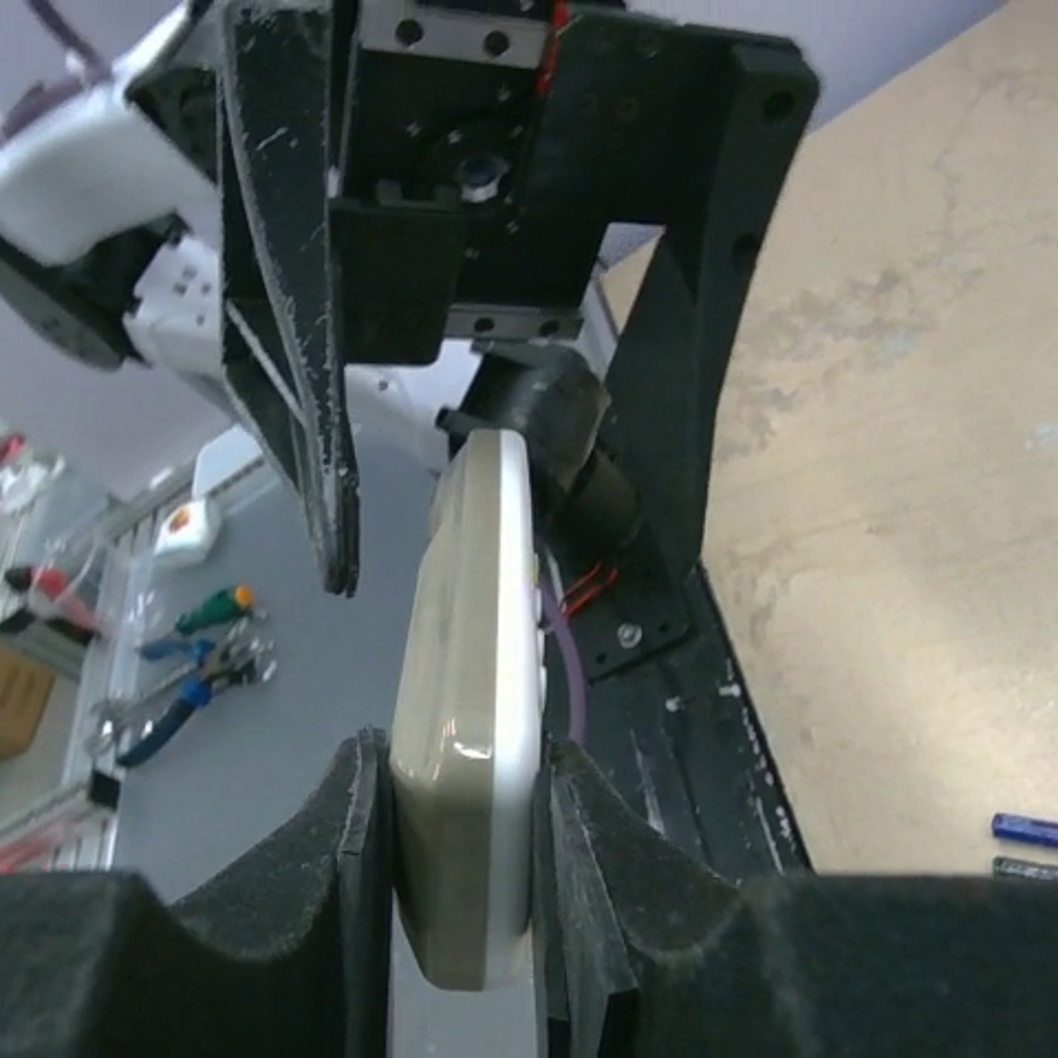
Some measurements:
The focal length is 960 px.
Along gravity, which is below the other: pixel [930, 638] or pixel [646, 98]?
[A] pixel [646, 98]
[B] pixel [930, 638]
[B]
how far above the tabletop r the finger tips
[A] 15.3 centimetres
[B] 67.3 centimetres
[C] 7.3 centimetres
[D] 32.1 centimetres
[D]
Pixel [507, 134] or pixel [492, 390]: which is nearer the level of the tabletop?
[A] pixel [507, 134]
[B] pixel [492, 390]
[B]
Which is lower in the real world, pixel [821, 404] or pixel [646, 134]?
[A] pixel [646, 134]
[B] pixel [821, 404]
[B]
